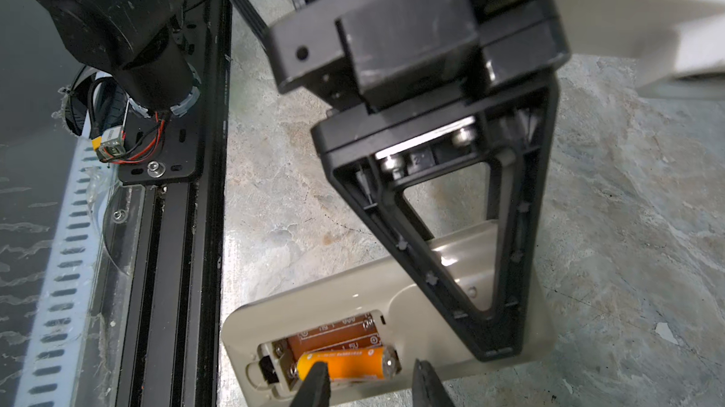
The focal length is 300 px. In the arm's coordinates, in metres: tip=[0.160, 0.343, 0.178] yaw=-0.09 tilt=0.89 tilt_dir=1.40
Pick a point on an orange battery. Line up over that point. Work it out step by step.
Orange battery: pixel (366, 364)
Spot straight below the gripper: (360, 374)
Offset right in the image ≈ 0.003 m
Offset up in the image ≈ 0.003 m
Image right, in the arm's axes = (cos(yaw), sin(yaw)) = (cos(-0.09), sin(-0.09)) = (0.996, -0.090)
Image up, in the arm's axes = (-sin(yaw), cos(yaw)) = (0.090, 0.996)
Move = offset right * image right + offset up * image up = 0.003 * (0.996, -0.090) + 0.003 * (0.090, 0.996) = (0.003, 0.003) m
Goal = tip + move = (0.160, 0.343) + (0.003, 0.003) = (0.163, 0.346) m
Length of the move = sqrt(0.003^2 + 0.003^2) = 0.004 m
Already lined up (within 0.02 m)? 0.004 < 0.02, so yes
